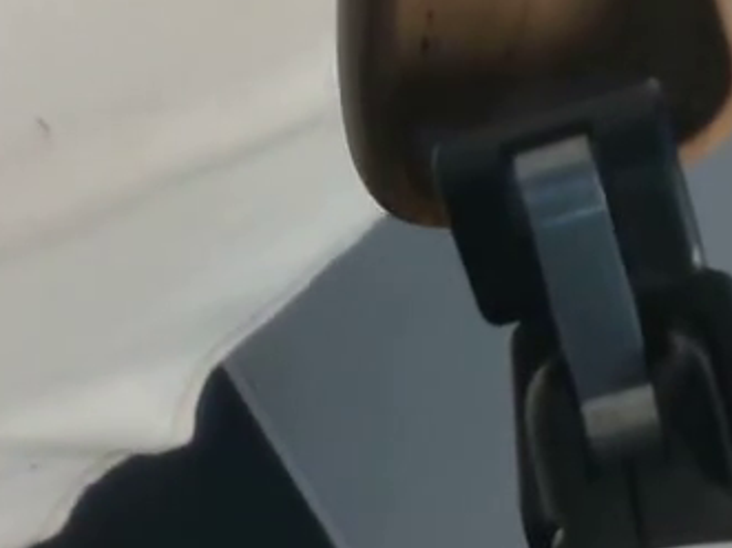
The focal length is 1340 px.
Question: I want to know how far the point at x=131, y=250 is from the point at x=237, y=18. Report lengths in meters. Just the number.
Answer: 0.137

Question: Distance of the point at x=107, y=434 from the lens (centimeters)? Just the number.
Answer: 70.3

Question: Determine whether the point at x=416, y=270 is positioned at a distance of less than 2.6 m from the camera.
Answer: Yep.

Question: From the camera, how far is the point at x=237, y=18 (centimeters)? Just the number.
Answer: 41.5

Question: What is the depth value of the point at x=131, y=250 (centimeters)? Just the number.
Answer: 52.3

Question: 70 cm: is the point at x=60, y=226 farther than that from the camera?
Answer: Nope.

